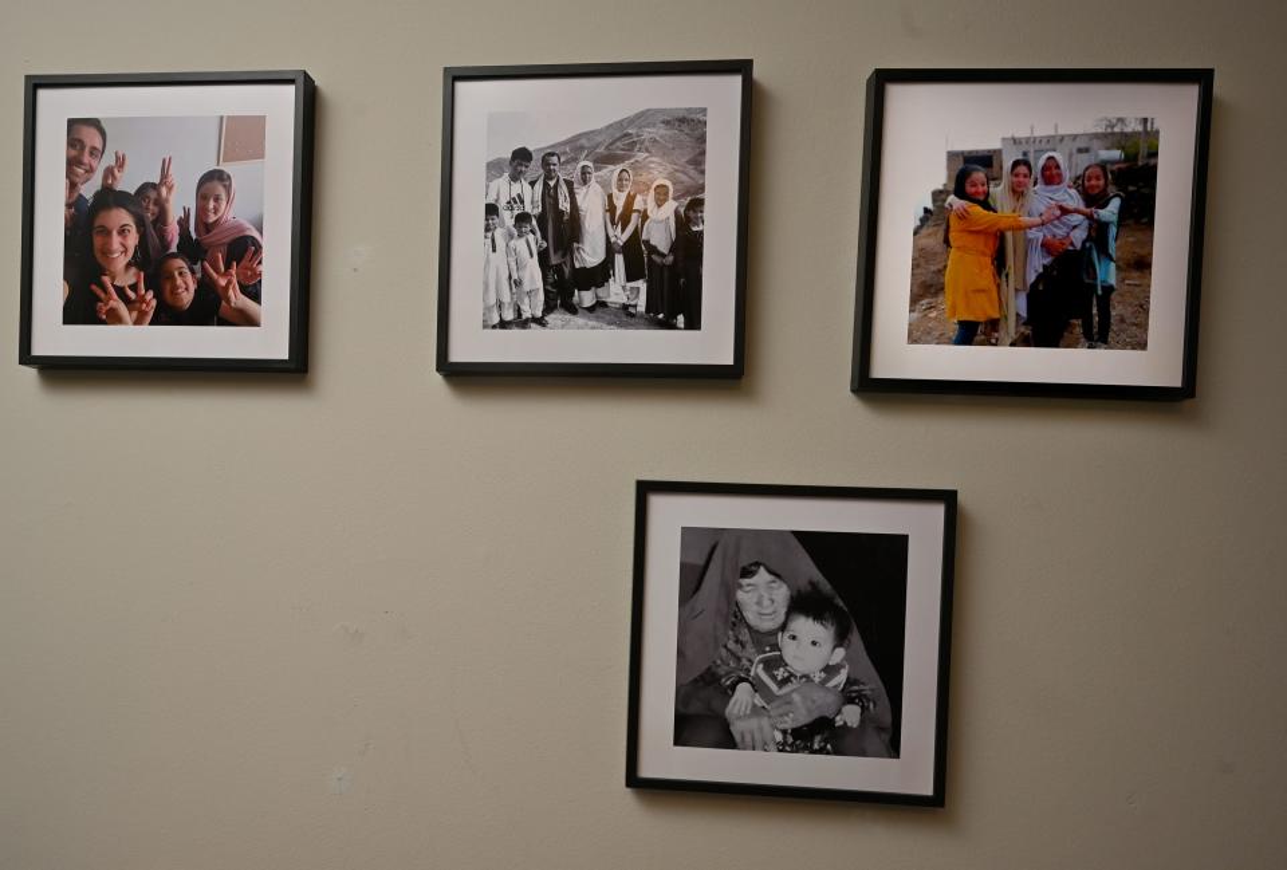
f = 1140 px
measured depth of the surface at (949, 6) = 4.5 ft
the black picture frame at (1030, 363) range from camera = 4.5 ft
the black and white photograph of woman and child at (790, 641) depth (from camera) = 4.6 ft
